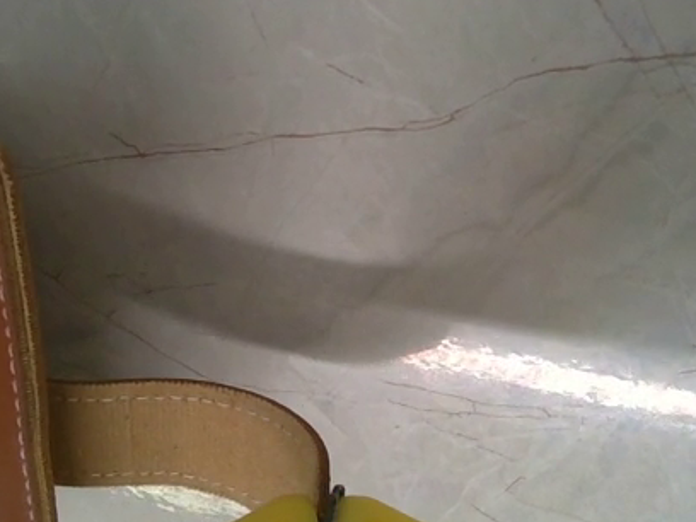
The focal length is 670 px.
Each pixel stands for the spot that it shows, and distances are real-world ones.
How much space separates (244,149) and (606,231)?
0.205 ft

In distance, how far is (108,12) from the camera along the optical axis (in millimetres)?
120

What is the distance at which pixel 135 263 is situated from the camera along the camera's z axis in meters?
0.14

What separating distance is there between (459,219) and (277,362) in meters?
0.05

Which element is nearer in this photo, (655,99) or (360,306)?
(655,99)

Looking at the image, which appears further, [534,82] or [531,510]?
[531,510]

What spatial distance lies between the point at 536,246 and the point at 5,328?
83mm

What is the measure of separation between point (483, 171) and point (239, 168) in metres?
0.04

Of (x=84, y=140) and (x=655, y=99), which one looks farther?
(x=84, y=140)

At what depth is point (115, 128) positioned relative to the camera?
0.420 feet

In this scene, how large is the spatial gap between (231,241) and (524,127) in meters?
0.06

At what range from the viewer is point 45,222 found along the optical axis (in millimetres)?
142

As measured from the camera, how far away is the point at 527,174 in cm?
10.7

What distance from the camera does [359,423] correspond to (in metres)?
0.13

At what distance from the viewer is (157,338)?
0.14 meters

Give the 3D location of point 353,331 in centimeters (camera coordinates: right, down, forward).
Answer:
(0.1, 1.3, 12.7)

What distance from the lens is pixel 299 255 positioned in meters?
0.12

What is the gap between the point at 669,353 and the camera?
4.33 inches

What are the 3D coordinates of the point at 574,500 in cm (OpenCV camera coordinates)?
(4.2, 4.5, 12.5)

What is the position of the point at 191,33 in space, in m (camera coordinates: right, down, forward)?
(-0.027, -0.040, 0.116)

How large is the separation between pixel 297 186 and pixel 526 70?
0.04 m
